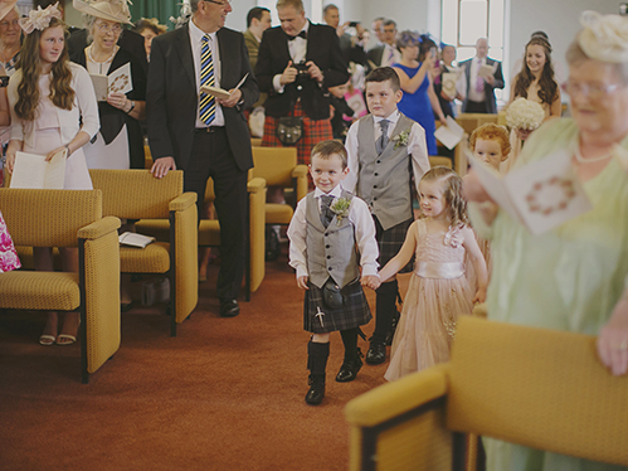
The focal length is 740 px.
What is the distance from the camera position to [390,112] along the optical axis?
3.75m

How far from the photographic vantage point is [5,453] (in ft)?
9.07

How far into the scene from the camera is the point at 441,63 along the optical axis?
31.2ft

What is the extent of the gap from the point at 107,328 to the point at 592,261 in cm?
262

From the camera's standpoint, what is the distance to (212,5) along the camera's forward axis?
166 inches

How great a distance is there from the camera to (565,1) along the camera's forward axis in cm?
1456

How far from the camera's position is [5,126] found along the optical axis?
409cm

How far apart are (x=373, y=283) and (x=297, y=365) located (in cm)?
91

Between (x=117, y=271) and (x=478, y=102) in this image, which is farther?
(x=478, y=102)

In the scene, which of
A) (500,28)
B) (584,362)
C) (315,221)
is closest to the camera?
(584,362)

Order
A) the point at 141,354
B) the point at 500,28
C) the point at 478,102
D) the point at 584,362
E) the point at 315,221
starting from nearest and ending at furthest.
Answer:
1. the point at 584,362
2. the point at 315,221
3. the point at 141,354
4. the point at 478,102
5. the point at 500,28

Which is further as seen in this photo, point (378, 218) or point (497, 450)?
point (378, 218)

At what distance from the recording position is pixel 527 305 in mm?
1684

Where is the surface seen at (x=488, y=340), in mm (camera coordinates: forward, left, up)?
(1606, -383, -230)

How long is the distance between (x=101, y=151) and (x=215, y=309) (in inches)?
48.1

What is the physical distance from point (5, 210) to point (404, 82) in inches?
149

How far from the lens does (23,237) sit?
368 centimetres

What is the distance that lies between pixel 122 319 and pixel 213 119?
1.34 meters

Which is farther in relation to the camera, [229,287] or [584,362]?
[229,287]

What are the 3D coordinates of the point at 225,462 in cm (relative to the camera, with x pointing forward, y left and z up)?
(271, 32, -83)

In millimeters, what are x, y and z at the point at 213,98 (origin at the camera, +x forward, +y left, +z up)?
(4342, 592, 803)

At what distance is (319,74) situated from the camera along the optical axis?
220 inches

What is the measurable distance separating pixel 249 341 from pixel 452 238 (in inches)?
58.1
